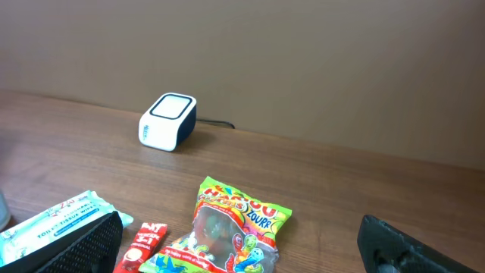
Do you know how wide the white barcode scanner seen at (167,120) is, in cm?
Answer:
10.9 cm
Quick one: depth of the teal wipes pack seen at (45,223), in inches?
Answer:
10.3 in
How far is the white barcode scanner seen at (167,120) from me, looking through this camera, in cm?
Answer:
49.6 cm
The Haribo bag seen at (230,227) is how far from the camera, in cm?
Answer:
29.5 cm
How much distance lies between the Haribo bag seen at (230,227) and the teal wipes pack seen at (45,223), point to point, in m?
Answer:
0.201 m
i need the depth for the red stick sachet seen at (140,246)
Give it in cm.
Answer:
28.2 cm
